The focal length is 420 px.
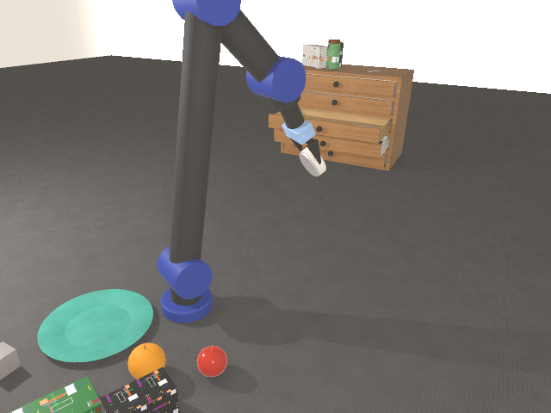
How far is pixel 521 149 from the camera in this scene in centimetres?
244.1

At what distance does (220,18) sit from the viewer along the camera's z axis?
2.728 feet

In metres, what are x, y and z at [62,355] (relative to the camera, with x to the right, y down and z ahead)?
(-0.471, 0.330, 0.938)

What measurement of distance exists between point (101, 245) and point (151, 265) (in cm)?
22.5

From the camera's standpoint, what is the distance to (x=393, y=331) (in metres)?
1.047

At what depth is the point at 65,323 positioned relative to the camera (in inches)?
41.01

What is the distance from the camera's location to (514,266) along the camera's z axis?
4.347 ft

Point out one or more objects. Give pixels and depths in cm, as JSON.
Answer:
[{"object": "can", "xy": [312, 163], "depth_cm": 115.7}, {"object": "plate", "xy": [95, 325], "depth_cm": 104.1}]

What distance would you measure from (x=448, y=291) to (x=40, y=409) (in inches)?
40.26

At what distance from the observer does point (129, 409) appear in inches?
29.51

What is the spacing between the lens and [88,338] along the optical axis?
3.282 feet

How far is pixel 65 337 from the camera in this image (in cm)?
100.1

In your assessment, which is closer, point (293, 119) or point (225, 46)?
point (225, 46)

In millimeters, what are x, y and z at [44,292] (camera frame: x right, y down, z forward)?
(-633, 235, 1163)

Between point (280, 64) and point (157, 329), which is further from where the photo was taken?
point (157, 329)

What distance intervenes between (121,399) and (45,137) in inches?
84.76

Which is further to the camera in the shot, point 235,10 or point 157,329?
point 157,329

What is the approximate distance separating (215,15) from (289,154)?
1469 mm
